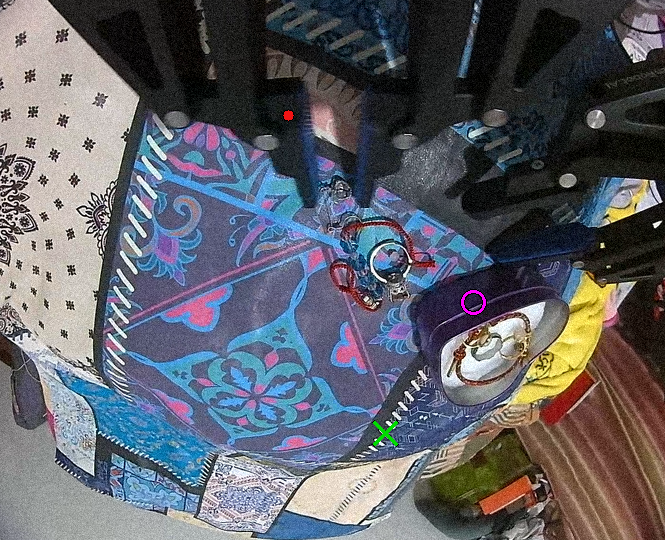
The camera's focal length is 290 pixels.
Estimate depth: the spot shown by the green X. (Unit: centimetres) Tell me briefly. About 20.6 cm from the camera.
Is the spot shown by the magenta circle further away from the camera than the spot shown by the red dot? yep
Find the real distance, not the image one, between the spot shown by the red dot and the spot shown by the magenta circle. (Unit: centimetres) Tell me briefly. Straight line: 12.3 cm.
